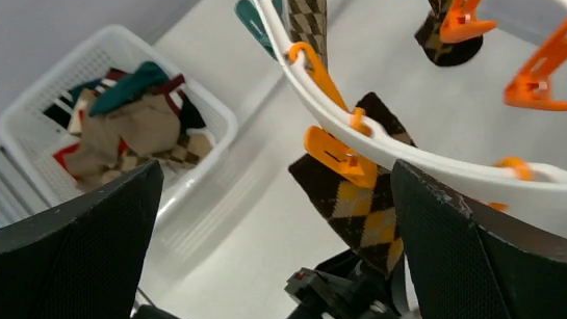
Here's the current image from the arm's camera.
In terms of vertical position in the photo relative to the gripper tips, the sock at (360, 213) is further down.
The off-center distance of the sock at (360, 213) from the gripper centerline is 5 cm to the right.
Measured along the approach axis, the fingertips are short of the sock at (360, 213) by 3 cm.
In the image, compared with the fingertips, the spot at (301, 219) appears lower.
